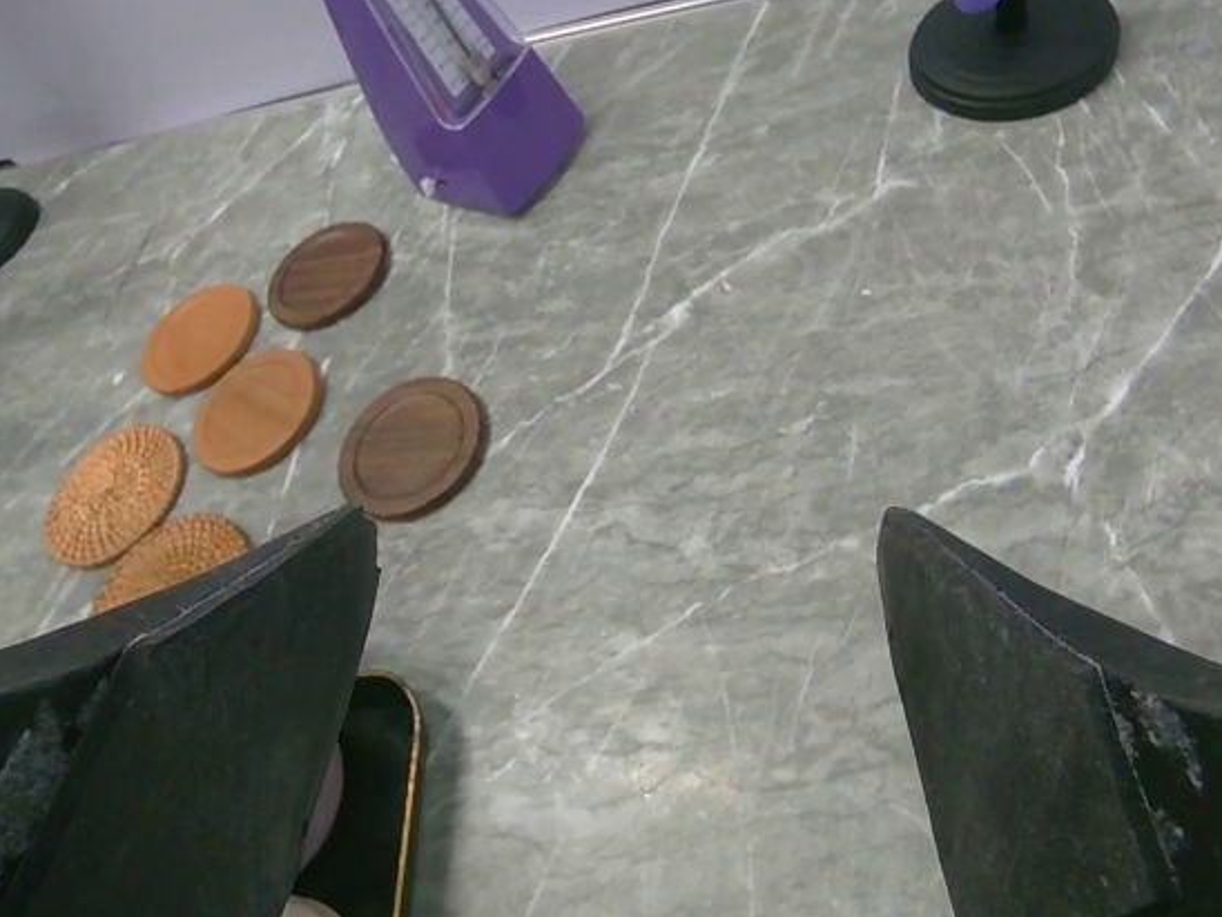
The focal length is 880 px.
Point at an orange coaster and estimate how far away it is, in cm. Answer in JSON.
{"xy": [206, 333], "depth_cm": 59.6}
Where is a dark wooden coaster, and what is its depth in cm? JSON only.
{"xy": [331, 275], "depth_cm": 58.7}
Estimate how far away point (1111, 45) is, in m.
0.477
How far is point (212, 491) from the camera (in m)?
0.523
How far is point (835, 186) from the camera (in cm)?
50.2
